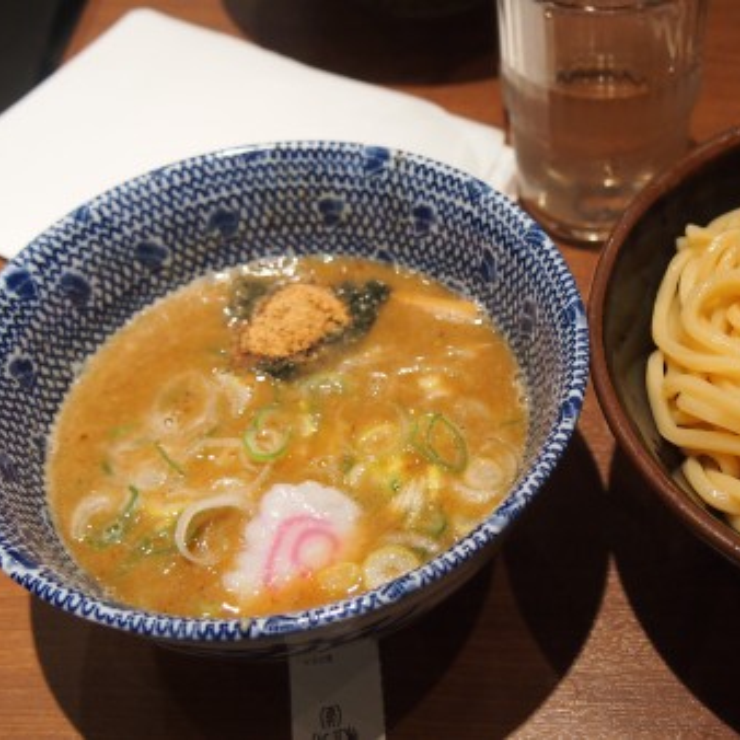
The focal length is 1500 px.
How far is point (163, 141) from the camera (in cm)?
54.3
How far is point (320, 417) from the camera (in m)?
0.42
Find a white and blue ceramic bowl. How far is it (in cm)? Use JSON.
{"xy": [206, 239], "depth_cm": 45.0}
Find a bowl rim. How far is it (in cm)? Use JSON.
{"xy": [320, 614], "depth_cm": 33.2}
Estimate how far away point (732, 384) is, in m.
0.40
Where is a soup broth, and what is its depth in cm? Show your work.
Location: (283, 436)
Opposite edges: (51, 502), (515, 371)
Span in the image = √((515 - 51)² + (502 - 371)²) = 482 px
True span ≈ 13.4 cm
Distance from the camera = focal length × true span / span in the image = 1500 × 13.4 / 482 = 41.7 cm
